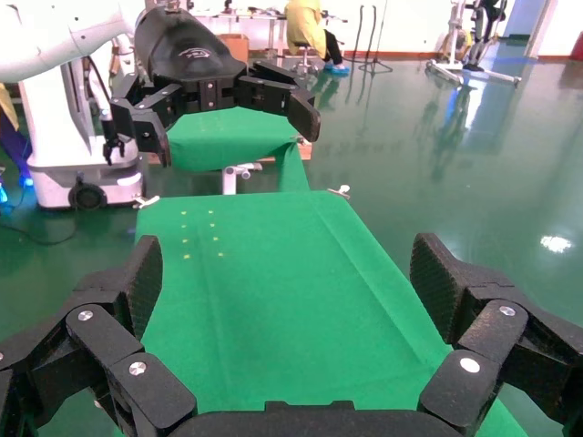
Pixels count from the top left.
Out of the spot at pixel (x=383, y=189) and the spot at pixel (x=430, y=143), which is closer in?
spot at pixel (x=383, y=189)
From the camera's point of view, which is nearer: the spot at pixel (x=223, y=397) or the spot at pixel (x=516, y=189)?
spot at pixel (x=223, y=397)
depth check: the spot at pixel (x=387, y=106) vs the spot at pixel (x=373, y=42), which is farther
spot at pixel (x=373, y=42)
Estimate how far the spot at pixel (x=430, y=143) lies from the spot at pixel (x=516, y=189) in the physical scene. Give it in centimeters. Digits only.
66
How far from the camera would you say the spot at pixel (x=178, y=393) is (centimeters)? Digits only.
7
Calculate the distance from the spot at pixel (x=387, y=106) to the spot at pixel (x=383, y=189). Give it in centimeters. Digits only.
139
